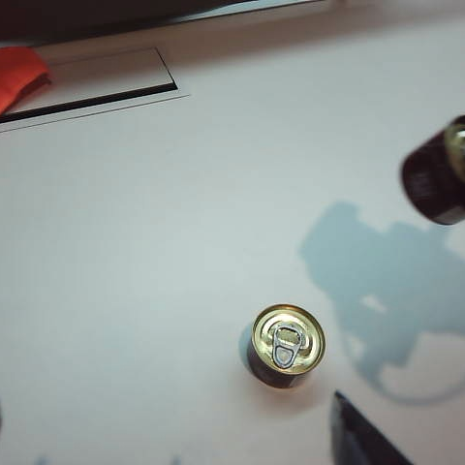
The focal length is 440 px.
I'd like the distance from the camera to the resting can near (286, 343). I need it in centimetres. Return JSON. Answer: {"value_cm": 32.3}
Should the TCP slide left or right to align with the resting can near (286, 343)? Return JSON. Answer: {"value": "right"}
